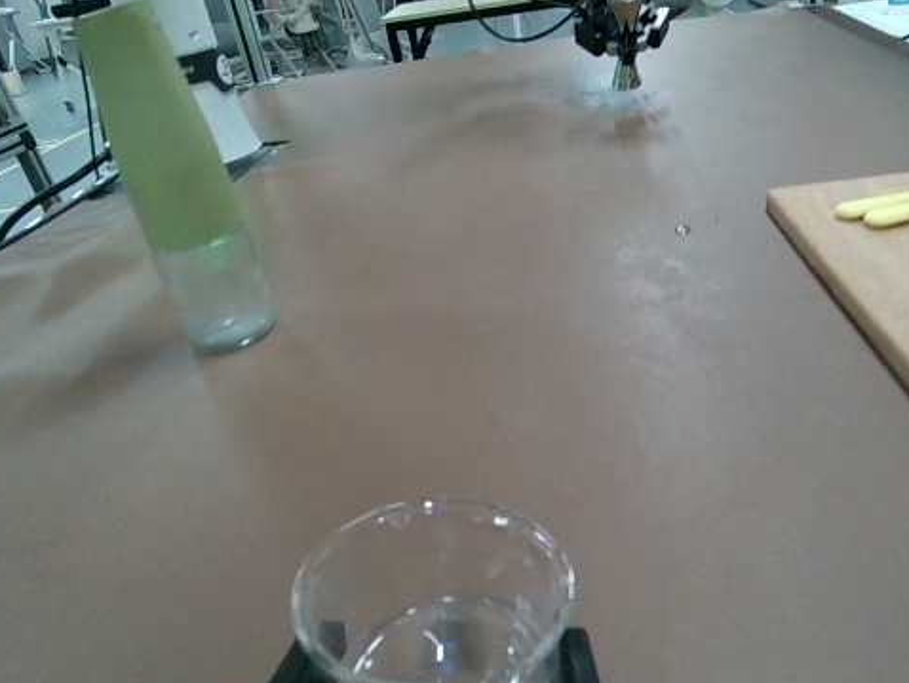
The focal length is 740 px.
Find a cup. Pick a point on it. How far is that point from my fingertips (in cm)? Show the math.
Where the fingertips would meet: at (448, 667), depth ≈ 16.4 cm
Cup: at (436, 604), depth ≈ 20.3 cm
Ahead = object depth − fingertip depth = 20.3 − 16.4 = 3.9 cm
Right of the fingertips ≈ -0.6 cm
Down from the fingertips ≈ -0.3 cm
Distance = √(ahead² + right² + down²) = √(3.9² + (-0.6)² + (-0.3)²) = 4.0 cm
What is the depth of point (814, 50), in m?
1.133
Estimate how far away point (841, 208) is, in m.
0.557
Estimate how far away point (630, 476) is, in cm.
37.5
